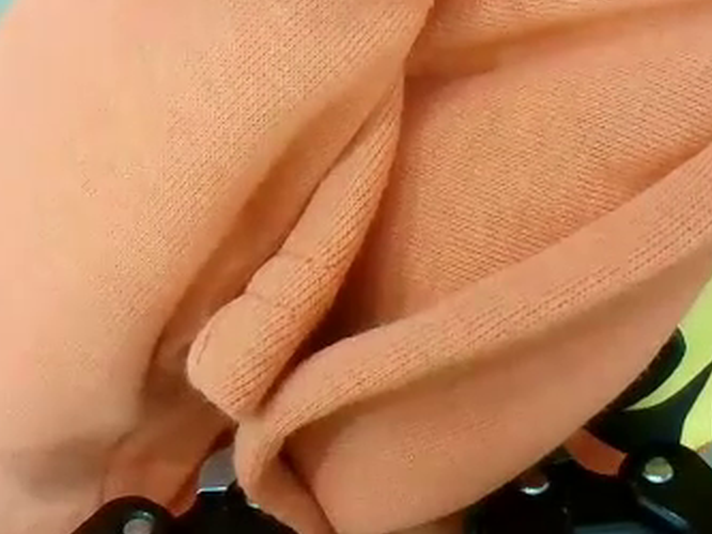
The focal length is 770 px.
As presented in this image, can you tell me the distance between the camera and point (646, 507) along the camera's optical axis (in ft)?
0.33

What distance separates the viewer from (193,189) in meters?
0.10

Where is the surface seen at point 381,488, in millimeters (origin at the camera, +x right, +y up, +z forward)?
(3, -29, 100)

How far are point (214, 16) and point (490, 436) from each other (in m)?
0.06

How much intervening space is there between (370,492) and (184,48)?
0.203 ft

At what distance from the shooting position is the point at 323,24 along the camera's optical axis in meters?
0.09

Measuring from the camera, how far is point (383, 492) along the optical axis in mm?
100

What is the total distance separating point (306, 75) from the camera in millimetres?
90

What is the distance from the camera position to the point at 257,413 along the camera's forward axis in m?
0.10

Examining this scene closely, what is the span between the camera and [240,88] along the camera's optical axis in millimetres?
91

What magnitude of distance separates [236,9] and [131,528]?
0.232 feet

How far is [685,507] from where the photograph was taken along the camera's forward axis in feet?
0.32

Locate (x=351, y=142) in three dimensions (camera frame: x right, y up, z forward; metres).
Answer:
(-0.001, 0.016, 0.096)

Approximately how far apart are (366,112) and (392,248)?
0.057ft

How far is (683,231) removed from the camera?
0.08m

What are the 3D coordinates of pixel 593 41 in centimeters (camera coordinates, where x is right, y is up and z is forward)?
(2.8, 2.7, 8.7)
